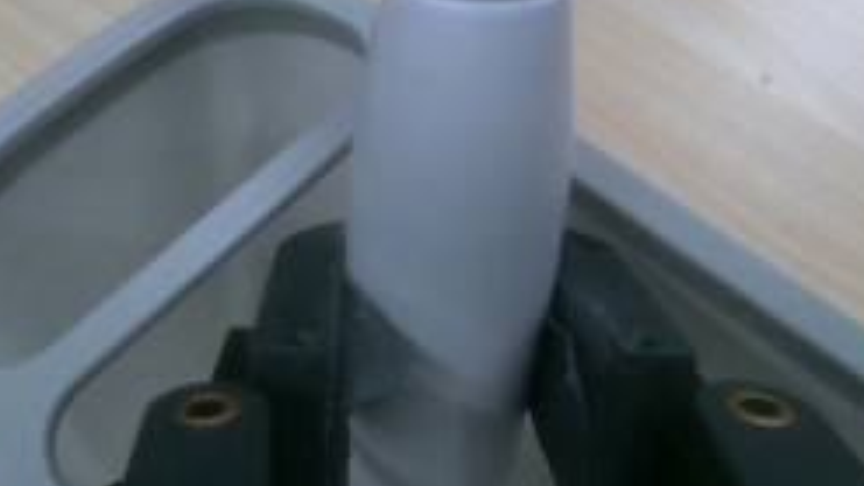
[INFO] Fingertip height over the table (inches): 4
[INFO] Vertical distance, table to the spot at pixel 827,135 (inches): 0
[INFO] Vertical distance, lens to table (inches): 8
